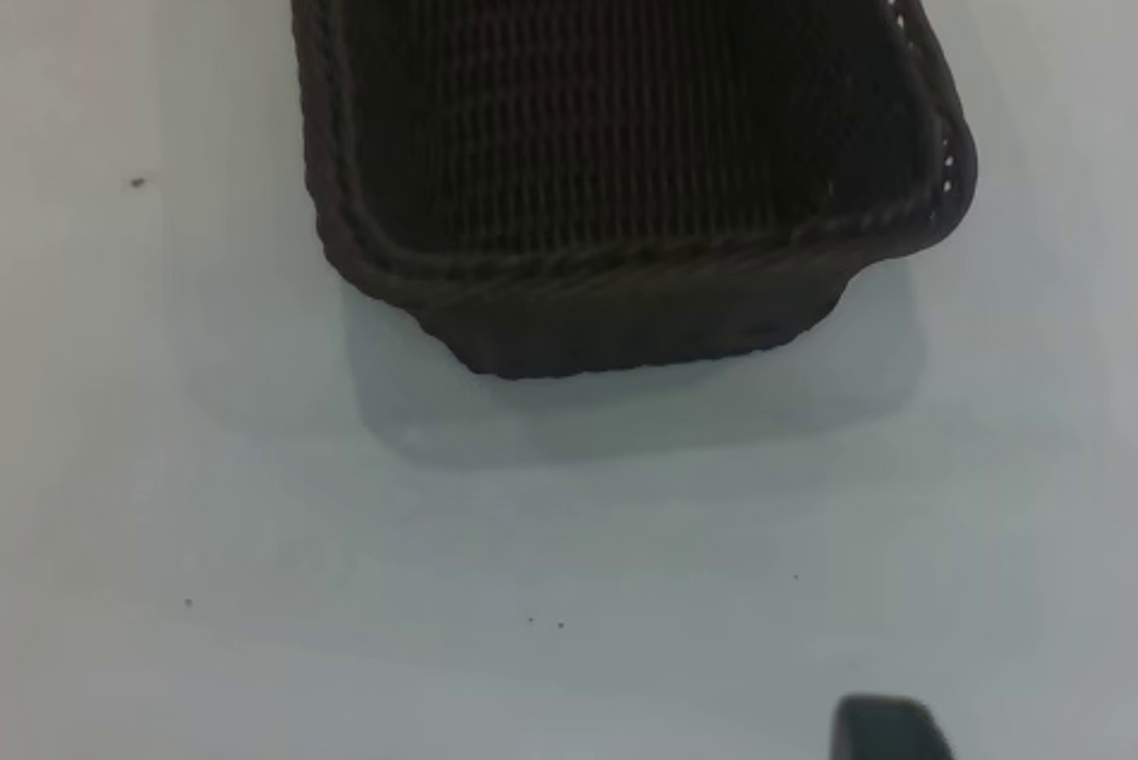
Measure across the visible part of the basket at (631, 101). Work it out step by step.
Real span ≈ 19.1 cm
Opposite edges: (304, 125), (943, 62)
Apparent span = sqrt((943 - 304)^2 + (125 - 62)^2) = 642 px
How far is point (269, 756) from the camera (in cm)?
43.2
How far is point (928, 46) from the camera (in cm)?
44.4
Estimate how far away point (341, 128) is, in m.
0.420
